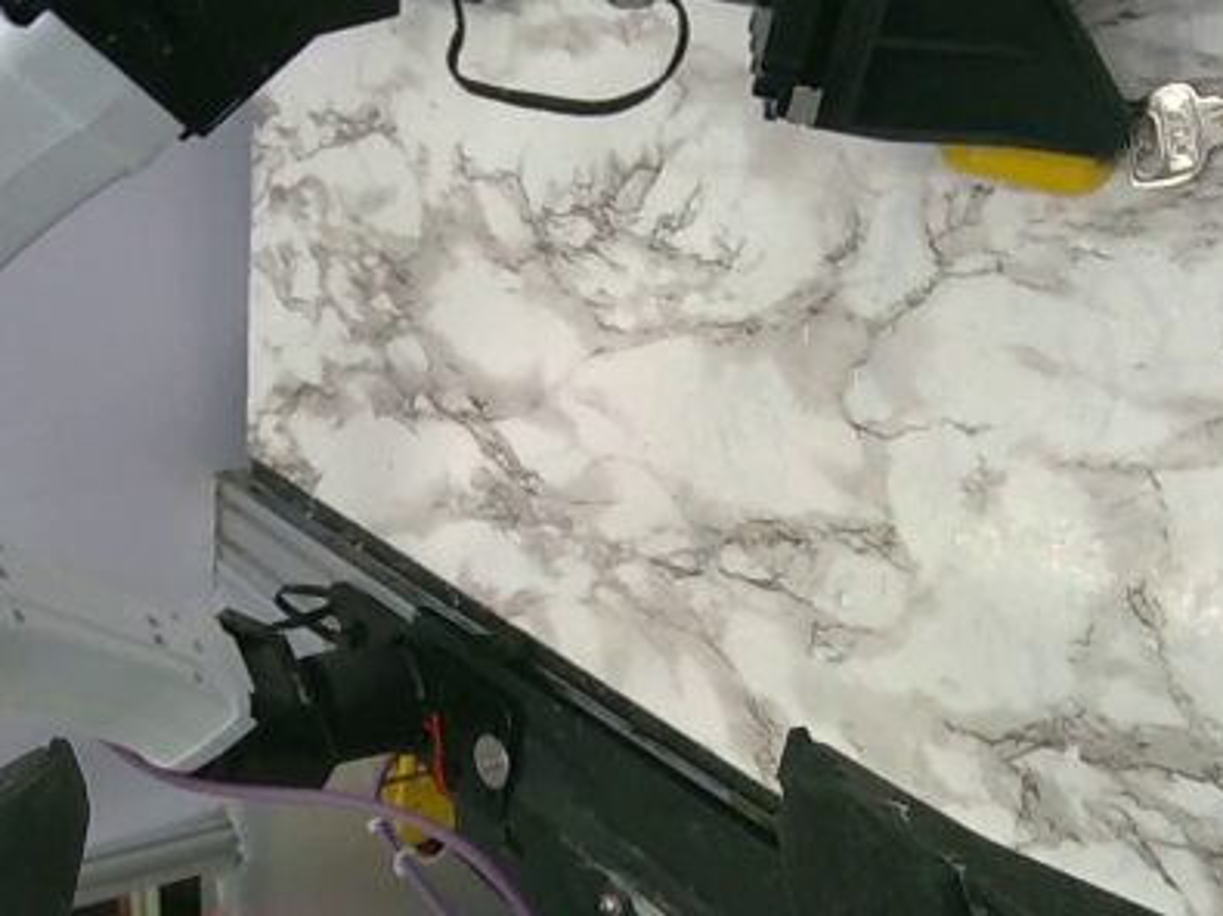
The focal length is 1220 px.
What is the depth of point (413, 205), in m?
0.635
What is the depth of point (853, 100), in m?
0.307
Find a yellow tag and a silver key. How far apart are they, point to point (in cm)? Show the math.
Yellow tag: at (1023, 168), depth ≈ 33.5 cm
Silver key: at (1184, 122), depth ≈ 31.6 cm
Difference across the image ≈ 3.4 cm
Depth difference = 33.5 - 31.6 = 1.9 cm
Distance = sqrt(difference across the image^2 + depth difference^2) = sqrt(3.4^2 + 1.9^2) = 3.9 cm
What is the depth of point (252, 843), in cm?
95.6
